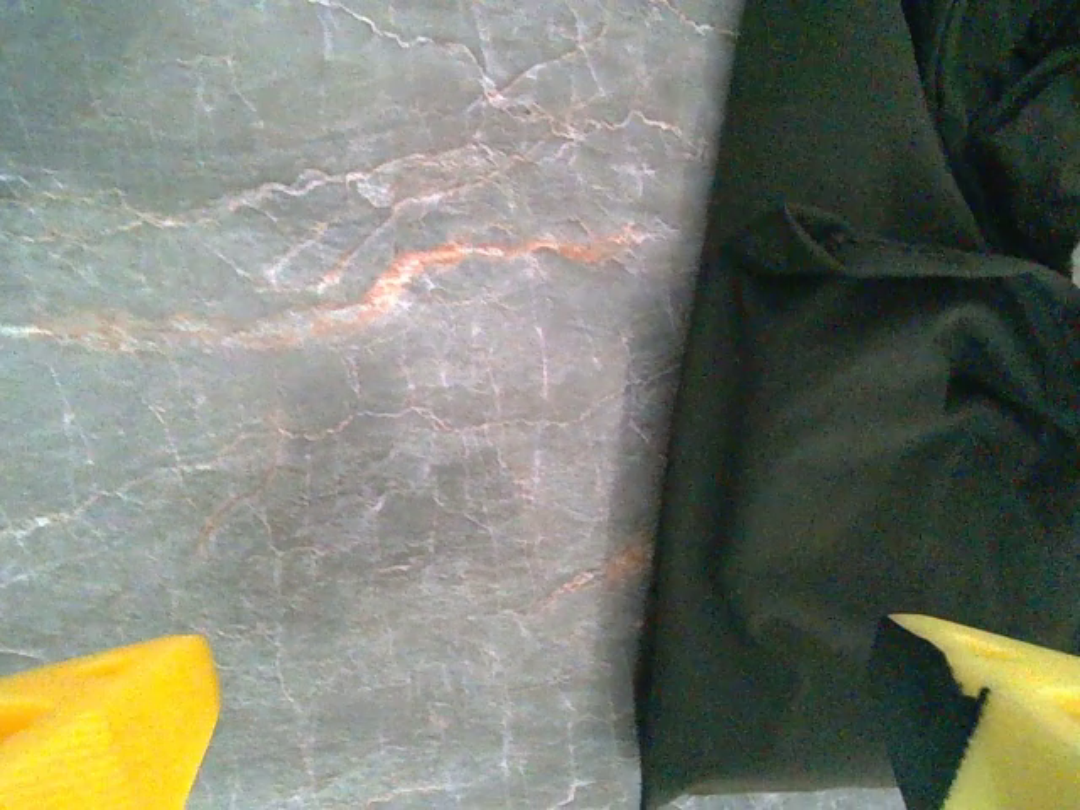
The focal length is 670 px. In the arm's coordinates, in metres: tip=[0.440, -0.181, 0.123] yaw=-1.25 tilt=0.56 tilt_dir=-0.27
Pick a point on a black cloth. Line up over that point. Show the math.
Black cloth: pixel (874, 448)
Where the gripper would land: (423, 530)
Offset right in the picture ≈ 0.144 m
Offset up in the picture ≈ 0.021 m
Picture right, in the arm's axes = (cos(yaw), sin(yaw)) = (cos(-1.25), sin(-1.25)) = (0.315, -0.949)
Picture up, in the arm's axes = (-sin(yaw), cos(yaw)) = (0.949, 0.315)
Move = offset right · picture right + offset up · picture up = 0.144 · (0.315, -0.949) + 0.021 · (0.949, 0.315) = (0.065, -0.130) m
Target = tip + move = (0.440, -0.181) + (0.065, -0.130) = (0.505, -0.311) m
Length of the move = √(0.065² + (-0.130)²) = 0.145 m
Lined up to begin with (within 0.02 m)? 0.145 ≥ 0.02, so no
